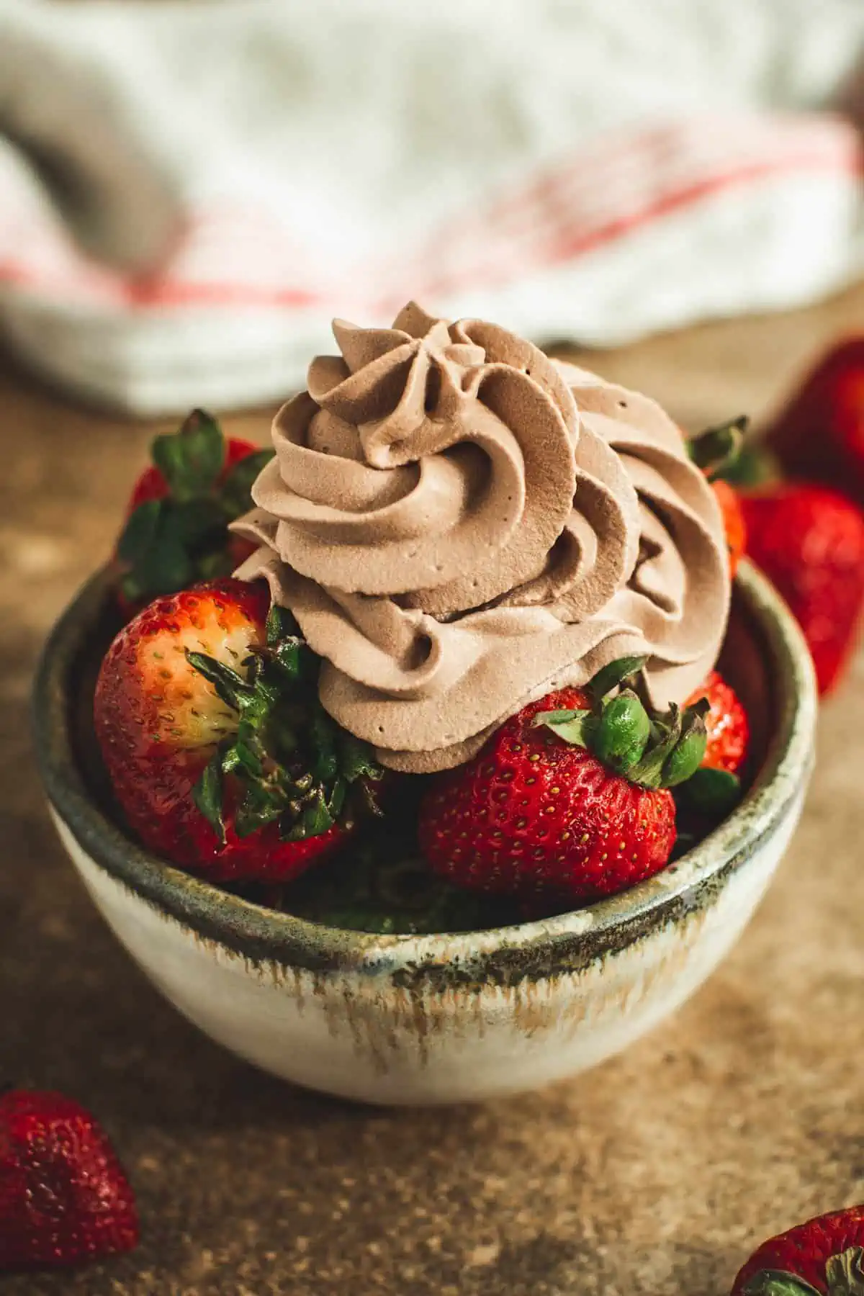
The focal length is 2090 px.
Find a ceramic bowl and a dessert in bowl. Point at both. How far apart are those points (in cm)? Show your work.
Ceramic bowl: at (437, 978), depth ~ 29.9 cm
Dessert in bowl: at (437, 727), depth ~ 31.4 cm
Offset in the image plane ~ 3.5 cm
Depth offset = 31.4 - 29.9 = 1.5 cm
Distance = sqrt(offset in the image plane**2 + depth offset**2) = sqrt(3.5**2 + 1.5**2) = 3.8 cm
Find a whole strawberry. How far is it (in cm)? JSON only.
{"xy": [225, 738], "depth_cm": 31.4}
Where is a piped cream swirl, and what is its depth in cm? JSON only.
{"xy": [479, 533], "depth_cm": 32.2}
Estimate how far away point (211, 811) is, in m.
0.305
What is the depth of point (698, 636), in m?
0.338
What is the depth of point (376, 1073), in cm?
31.9
